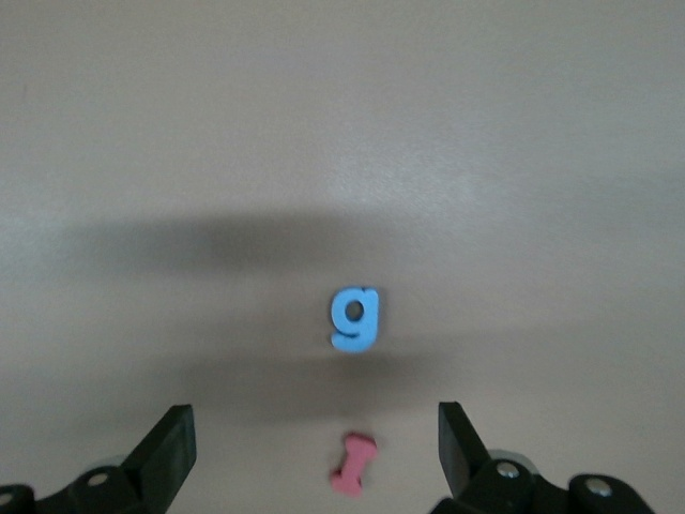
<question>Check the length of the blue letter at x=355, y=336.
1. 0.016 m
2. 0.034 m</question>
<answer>2</answer>
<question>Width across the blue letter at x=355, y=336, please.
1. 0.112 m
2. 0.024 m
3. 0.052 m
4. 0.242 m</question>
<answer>2</answer>
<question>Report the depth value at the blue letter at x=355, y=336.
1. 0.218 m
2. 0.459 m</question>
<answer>1</answer>
